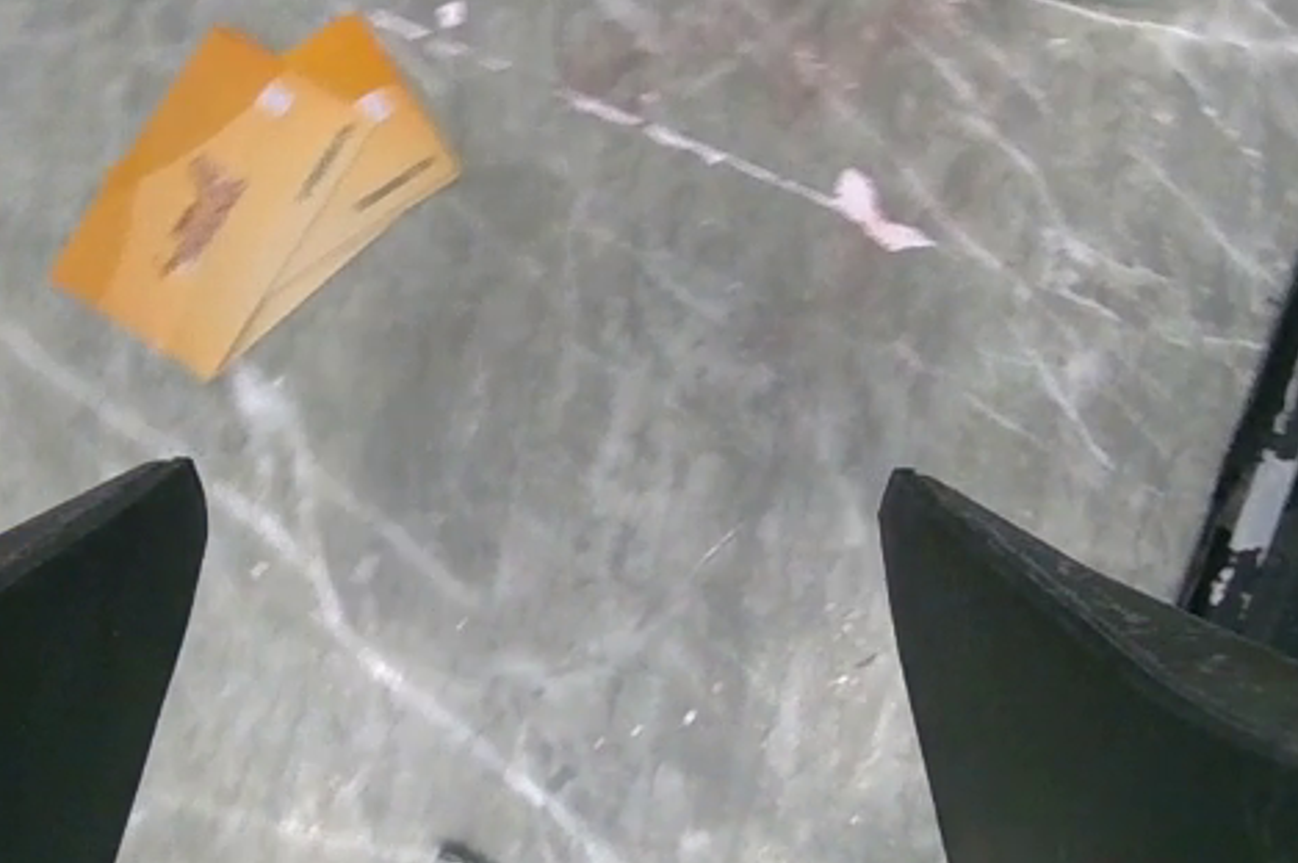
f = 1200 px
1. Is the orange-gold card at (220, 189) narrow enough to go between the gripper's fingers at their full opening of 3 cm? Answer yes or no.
No
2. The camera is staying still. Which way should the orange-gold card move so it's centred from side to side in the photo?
right
